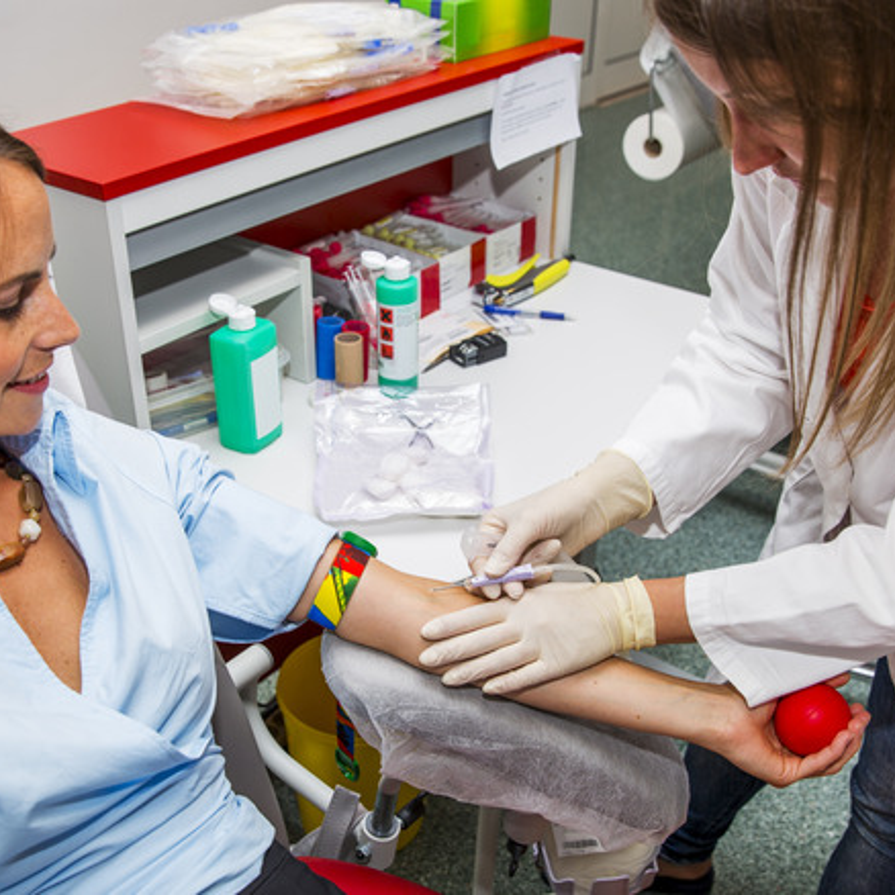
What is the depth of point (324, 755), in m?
1.631
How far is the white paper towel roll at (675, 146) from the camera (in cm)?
192.6
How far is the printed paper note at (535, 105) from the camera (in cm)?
184.6
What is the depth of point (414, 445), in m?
1.429
